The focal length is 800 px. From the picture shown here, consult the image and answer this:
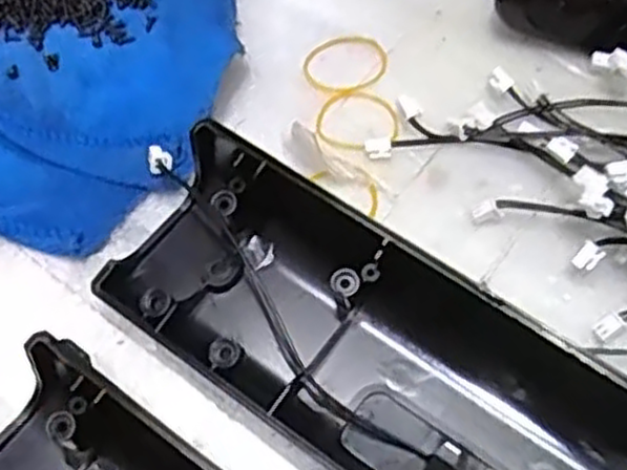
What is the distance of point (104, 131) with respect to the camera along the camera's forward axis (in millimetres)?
307

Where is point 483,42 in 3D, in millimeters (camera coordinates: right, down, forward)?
(70, -79, 330)

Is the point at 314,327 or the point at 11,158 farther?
the point at 11,158

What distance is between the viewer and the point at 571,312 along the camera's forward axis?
0.278 m

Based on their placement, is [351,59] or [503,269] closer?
[503,269]

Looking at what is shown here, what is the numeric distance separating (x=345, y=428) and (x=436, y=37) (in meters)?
0.166

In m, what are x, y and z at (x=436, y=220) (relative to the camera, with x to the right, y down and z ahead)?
(0.045, -0.005, 0.294)

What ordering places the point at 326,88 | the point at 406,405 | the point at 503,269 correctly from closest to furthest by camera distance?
the point at 406,405
the point at 503,269
the point at 326,88

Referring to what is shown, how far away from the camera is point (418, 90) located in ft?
1.036

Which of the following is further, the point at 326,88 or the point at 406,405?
the point at 326,88

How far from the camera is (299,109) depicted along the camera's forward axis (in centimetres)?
31.3

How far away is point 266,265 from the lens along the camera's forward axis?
0.278 meters

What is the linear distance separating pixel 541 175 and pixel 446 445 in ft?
0.361

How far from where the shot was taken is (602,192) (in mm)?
270

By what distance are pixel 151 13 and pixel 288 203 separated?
0.367 feet

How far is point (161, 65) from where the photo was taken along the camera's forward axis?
1.049ft

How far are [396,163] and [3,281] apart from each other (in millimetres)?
149

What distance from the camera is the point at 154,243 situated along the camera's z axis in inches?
11.08

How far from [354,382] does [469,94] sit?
12.6 centimetres

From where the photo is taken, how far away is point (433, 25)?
1.094ft

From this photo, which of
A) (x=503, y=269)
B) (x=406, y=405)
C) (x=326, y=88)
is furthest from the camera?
(x=326, y=88)

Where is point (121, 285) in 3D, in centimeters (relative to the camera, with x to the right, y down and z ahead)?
(-6.4, 1.7, 26.6)

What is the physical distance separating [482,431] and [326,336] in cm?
5.8
